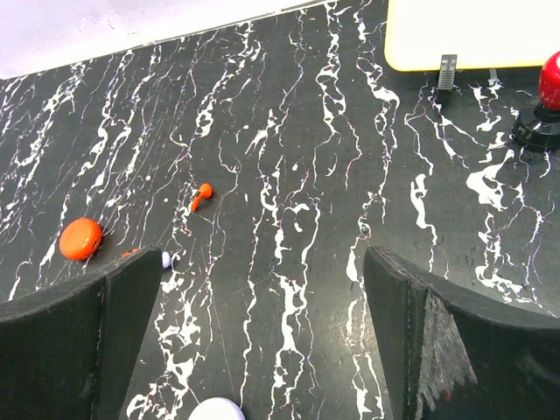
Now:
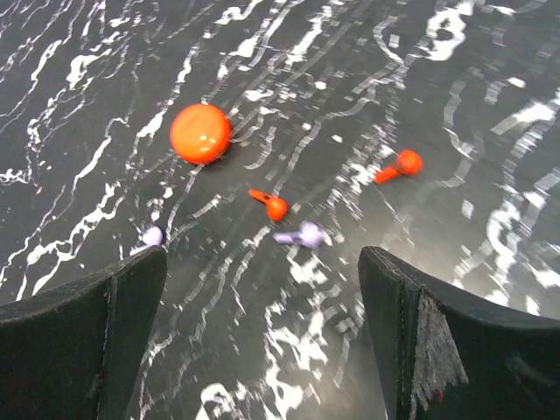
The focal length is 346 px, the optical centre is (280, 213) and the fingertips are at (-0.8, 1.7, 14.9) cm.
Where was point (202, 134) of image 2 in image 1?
[80, 236]
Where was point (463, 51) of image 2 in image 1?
[216, 125]
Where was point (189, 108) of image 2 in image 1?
[68, 226]
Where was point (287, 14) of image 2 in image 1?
[118, 152]
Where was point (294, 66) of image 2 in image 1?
[129, 176]
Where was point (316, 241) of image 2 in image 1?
[171, 262]
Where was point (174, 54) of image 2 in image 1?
[54, 205]
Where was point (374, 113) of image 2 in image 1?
[182, 176]
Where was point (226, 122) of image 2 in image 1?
[96, 225]
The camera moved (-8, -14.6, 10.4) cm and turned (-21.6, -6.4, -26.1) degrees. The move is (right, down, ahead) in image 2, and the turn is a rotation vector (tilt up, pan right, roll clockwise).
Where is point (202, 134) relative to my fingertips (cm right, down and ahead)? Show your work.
Match in image 1: (80, 236)
Lens distortion: small
With the camera's turn undone = (80, 236) rotated by (21.6, 6.4, 26.1) degrees = (152, 21)
Parallax in y = 21 - 134 = -113 px
Pixels from centre = 21 - 213 = -192 px
Depth = (focal length · move down - pixels from centre · move ahead) / parallax = (346 · (-14.6) - (-192) · 10.4) / (-113) = (-5051.6 - (-1996.8)) / (-113) = -3054.8 / (-113) = 27.0 cm
Right of the camera = (x - centre x) · depth / focal length = (202 - 280) · 27.0 / 346 = -6.1 cm
Down from the camera = (y - centre y) · depth / focal length = (134 - 213) · 27.0 / 346 = -6.2 cm
From the fingertips = (right, down, depth) - fingertips = (-6.1, -6.2, 27.0) - (-0.8, 1.7, 14.9) = (-5.3, -7.9, 12.1) cm
Between the fingers? no
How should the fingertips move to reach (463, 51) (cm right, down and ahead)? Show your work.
Match in image 1: (216, 125)
Lens distortion: small
With the camera's turn undone = (216, 125) rotated by (21.6, 6.4, 26.1) degrees = (333, -46)
Parallax in x = 333 - 463 = -130 px
Pixels from centre = 333 - 280 = 53 px
Depth = (focal length · move right - pixels from centre · move ahead) / parallax = (346 · (-8) - 53 · 10.4) / (-130) = (-2768 - 551.2) / (-130) = -3319.2 / (-130) = 25.5 cm
Right of the camera ≈ 13.7 cm
Down from the camera ≈ -12.1 cm
From the fingertips = (right, down, depth) - fingertips = (13.7, -12.1, 25.5) - (-0.8, 1.7, 14.9) = (14.5, -13.8, 10.6) cm
Between the fingers? no
